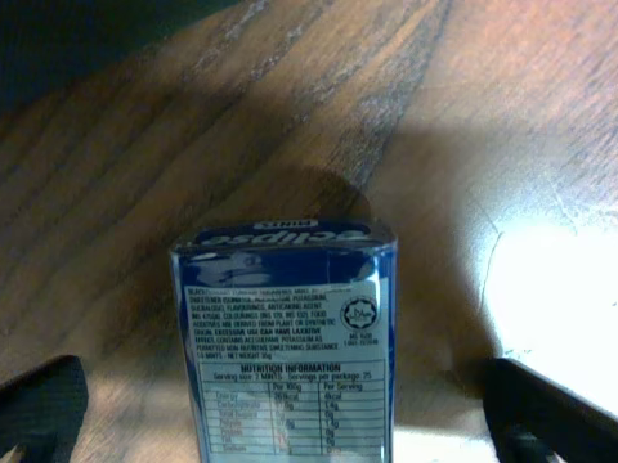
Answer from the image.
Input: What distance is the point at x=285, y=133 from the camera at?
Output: 83 mm.
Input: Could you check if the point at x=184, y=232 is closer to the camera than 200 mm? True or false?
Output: True.
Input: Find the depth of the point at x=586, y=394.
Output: 97 mm.
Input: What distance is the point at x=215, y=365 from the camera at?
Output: 72 mm.
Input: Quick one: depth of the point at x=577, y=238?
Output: 88 mm.
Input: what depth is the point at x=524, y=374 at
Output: 84 mm.
